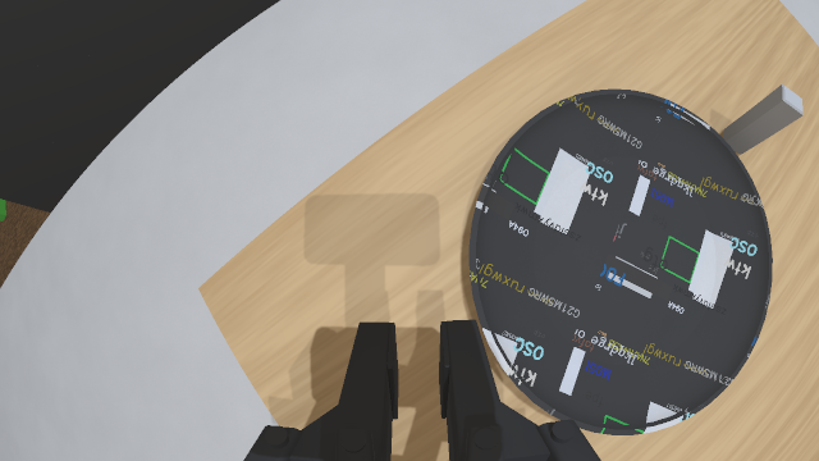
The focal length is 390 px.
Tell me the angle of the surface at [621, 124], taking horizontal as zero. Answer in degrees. 27 deg
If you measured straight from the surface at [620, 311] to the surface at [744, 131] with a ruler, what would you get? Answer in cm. 10.3 cm
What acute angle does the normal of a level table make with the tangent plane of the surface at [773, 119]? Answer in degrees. 0 deg
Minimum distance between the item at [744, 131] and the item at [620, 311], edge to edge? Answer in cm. 1.1 cm
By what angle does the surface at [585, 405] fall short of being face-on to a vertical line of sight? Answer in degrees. 32 deg
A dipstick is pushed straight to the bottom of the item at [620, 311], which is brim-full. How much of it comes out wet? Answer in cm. 1.4 cm
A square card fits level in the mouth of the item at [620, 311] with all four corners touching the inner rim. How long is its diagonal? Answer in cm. 13.5 cm
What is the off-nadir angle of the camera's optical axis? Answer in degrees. 13 deg
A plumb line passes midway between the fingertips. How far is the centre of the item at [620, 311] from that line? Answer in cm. 8.8 cm
